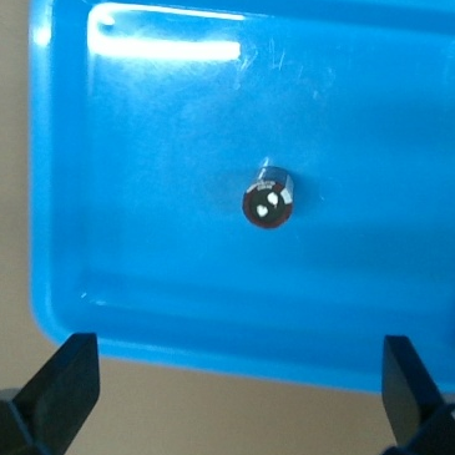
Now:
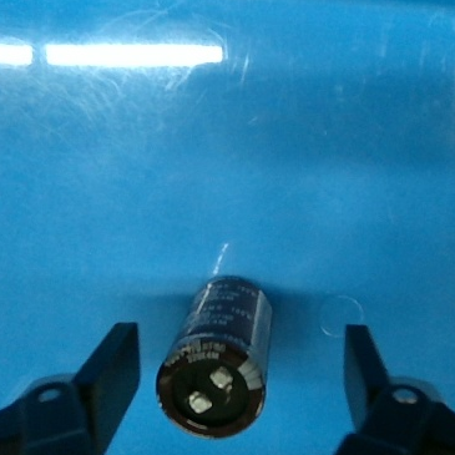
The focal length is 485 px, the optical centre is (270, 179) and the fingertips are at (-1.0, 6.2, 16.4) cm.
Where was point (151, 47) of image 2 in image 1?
[234, 45]
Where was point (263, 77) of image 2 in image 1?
[291, 62]
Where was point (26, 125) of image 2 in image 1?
[168, 85]
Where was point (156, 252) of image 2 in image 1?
[234, 154]
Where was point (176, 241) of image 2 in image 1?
[244, 148]
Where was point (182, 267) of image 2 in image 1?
[247, 162]
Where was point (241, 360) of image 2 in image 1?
[282, 188]
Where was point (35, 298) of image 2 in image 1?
[167, 178]
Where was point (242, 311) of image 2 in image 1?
[281, 175]
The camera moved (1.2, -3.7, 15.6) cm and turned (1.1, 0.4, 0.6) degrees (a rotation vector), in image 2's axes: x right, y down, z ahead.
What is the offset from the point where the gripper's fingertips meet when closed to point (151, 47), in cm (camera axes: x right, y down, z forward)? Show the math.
Match in image 1: (234, 45)
Lens distortion: small
Corrected for the turn = (234, 45) rotated by (-1.1, -0.4, -0.6) degrees = (229, 55)
Disparity in x = 229 − 151 = 78 px
Pixels from centre = 229 − 270 = -41 px
Depth = (focal length × move right − pixels from centre × move ahead) ÷ disparity = (485 × 1.2 − (-41) × 15.6) ÷ 78 = (582 − (-639.6)) ÷ 78 = 1221.6 ÷ 78 = 15.7 cm
Right of the camera = (x − centre x) × depth ÷ focal length = (151 − 270) × 15.7 ÷ 485 = -3.9 cm
Down from the camera = (y − centre y) × depth ÷ focal length = (47 − 179) × 15.7 ÷ 485 = -4.3 cm
From the fingertips = (right, down, depth) − fingertips = (-3.9, -4.3, 15.7) − (-1.0, 6.2, 16.4) = (-2.9, -10.5, -0.7) cm
Is that point where the fingertips would close? no
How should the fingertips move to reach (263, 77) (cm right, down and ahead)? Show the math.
Match in image 1: (291, 62)
Lens distortion: small, but the point shifts too little to triangulate reliably
Depth ≈ 15.7 cm
Right of the camera = (x − centre x) × depth ÷ focal length = (263 − 270) × 15.7 ÷ 485 = -0.2 cm
Down from the camera = (y − centre y) × depth ÷ focal length = (77 − 179) × 15.7 ÷ 485 = -3.3 cm
From the fingertips = (right, down, depth) − fingertips = (-0.2, -3.3, 15.7) − (-1.0, 6.2, 16.4) = (0.8, -9.5, -0.7) cm
Is that point where the fingertips would close? no
